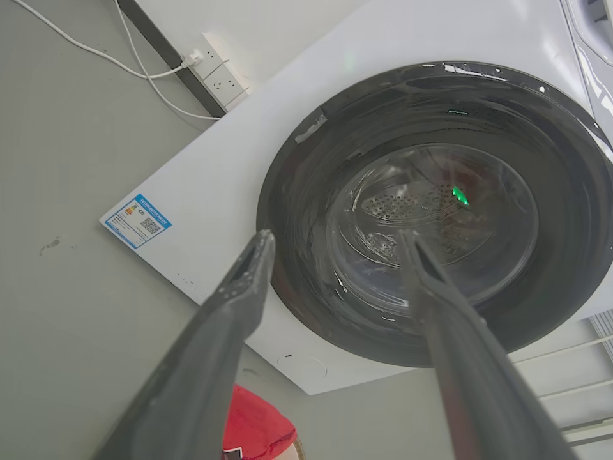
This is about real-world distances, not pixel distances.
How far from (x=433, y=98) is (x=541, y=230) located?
0.793 ft

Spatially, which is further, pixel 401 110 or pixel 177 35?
pixel 177 35

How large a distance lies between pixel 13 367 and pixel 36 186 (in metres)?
0.294

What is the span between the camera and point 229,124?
1.398ft

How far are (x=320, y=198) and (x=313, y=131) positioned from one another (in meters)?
0.102

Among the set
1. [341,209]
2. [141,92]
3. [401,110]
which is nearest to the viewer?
[401,110]

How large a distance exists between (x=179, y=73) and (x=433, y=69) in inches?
37.34

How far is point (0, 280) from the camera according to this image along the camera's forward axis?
47.3 cm

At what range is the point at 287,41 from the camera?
35.80 inches

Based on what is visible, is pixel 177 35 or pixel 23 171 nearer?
pixel 23 171

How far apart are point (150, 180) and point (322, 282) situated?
31.3 centimetres

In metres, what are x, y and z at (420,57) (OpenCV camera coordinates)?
(0.125, -0.191, 0.328)

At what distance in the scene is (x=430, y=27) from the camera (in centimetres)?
31.2

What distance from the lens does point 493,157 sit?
0.371m

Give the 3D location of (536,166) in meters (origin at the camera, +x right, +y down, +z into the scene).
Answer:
(0.281, -0.078, 0.350)

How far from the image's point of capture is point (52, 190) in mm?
584

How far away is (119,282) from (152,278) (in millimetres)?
65

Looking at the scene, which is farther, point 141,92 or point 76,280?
point 141,92

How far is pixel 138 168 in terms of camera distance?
2.470 feet

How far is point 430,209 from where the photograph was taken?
473 millimetres

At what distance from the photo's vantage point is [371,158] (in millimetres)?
403

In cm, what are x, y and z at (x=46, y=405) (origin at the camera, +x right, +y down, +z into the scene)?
(-34.7, 23.5, 44.6)

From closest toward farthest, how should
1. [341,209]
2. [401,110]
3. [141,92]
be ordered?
[401,110], [341,209], [141,92]
